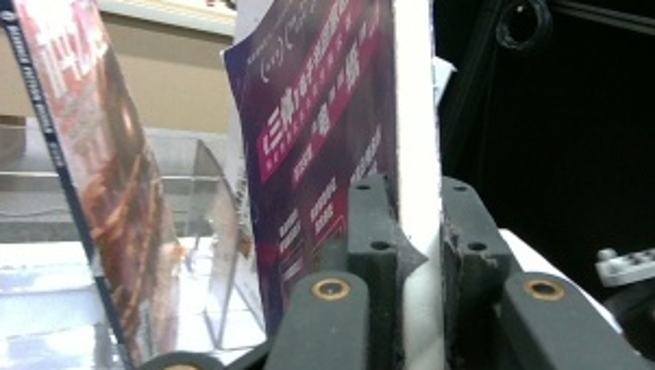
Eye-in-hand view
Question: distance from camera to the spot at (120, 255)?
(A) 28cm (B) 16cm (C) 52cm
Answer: (A) 28cm

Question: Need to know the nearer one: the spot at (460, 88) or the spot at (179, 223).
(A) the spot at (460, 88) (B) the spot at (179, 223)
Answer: (B) the spot at (179, 223)

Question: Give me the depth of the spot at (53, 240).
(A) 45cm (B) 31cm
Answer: (A) 45cm

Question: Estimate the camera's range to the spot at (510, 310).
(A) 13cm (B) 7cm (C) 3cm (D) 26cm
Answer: (B) 7cm

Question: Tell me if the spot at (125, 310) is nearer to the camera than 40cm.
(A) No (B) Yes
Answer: (B) Yes

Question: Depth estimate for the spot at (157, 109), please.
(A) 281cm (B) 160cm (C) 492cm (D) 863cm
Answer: (B) 160cm

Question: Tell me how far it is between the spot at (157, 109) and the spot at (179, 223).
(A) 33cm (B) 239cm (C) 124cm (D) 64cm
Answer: (C) 124cm

